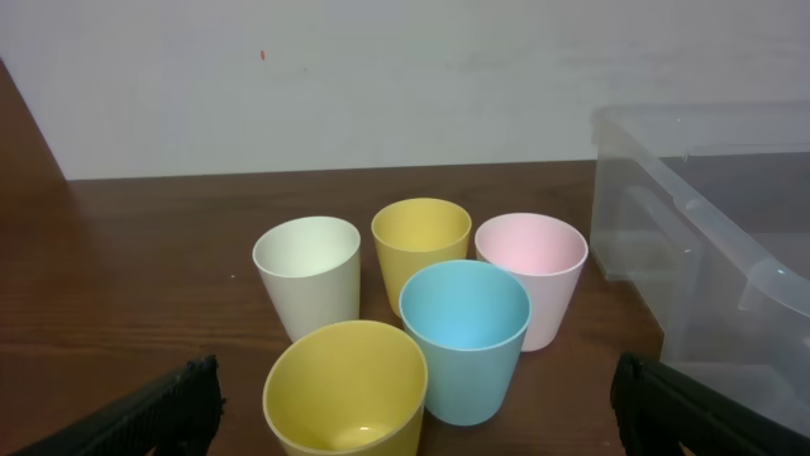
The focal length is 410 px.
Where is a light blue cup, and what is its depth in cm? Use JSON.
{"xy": [465, 336], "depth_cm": 28.9}
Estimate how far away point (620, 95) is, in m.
0.542
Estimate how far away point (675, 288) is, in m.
0.229
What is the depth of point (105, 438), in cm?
6.2
